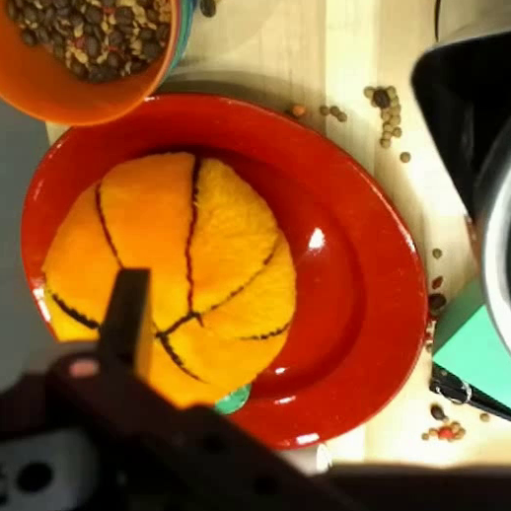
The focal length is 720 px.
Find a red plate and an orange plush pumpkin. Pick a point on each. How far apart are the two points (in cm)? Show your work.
Red plate: at (334, 377), depth ~ 46.1 cm
Orange plush pumpkin: at (173, 219), depth ~ 36.0 cm
Difference in the image plane ~ 14.0 cm
Depth difference = 46.1 - 36.0 = 10.1 cm
Total distance = sqrt(difference in the image plane**2 + depth difference**2) = sqrt(14.0**2 + 10.1**2) = 17.3 cm
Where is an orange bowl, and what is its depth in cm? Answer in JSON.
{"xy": [19, 71], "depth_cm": 38.0}
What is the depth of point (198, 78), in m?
0.41
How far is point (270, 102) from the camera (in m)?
0.40
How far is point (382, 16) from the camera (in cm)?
36.3
